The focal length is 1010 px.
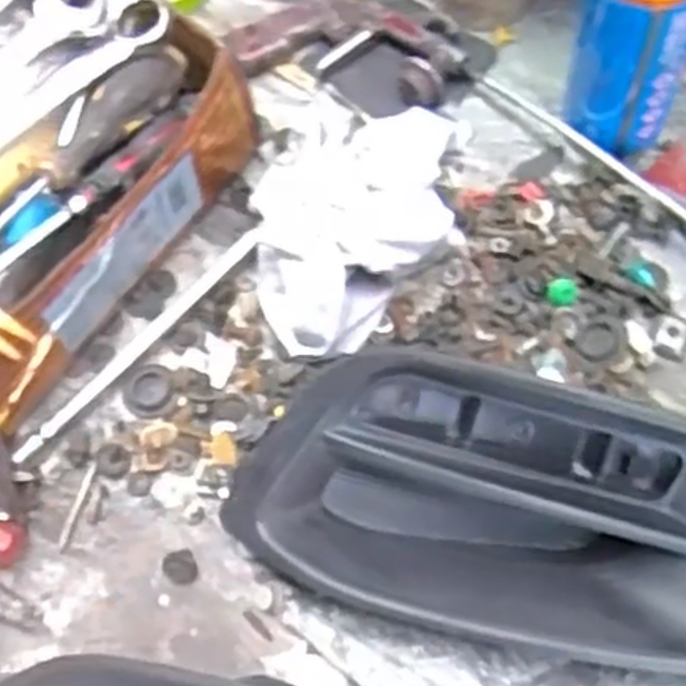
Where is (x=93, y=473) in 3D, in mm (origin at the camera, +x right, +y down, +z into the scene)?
(-141, 74, 574)

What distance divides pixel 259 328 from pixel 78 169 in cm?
13.9

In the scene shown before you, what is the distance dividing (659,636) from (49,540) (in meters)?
0.330

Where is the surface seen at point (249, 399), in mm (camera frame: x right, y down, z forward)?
(-54, 33, 586)

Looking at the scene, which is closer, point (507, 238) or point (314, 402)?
point (314, 402)

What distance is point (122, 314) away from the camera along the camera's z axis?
2.026ft

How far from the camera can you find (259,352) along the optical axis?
0.602 meters

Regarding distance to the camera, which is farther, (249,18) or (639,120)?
(249,18)

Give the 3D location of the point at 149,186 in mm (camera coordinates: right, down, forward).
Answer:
(-105, -85, 549)

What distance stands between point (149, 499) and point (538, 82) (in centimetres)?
35.8

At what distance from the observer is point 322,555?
51.1 cm

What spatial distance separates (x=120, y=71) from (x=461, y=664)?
1.216 ft

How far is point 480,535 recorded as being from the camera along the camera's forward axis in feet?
1.760

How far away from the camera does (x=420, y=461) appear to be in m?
0.505

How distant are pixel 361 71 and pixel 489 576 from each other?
340mm

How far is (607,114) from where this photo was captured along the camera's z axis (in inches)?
23.87

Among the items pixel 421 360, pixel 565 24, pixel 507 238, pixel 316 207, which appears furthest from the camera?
pixel 565 24

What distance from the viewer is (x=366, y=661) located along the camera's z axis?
524 millimetres

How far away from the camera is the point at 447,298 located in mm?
599

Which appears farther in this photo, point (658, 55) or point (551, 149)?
point (551, 149)

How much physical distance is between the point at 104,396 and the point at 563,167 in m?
0.313

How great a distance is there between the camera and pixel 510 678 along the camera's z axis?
516 mm

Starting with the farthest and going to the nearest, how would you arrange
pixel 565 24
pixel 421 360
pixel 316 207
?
1. pixel 565 24
2. pixel 316 207
3. pixel 421 360
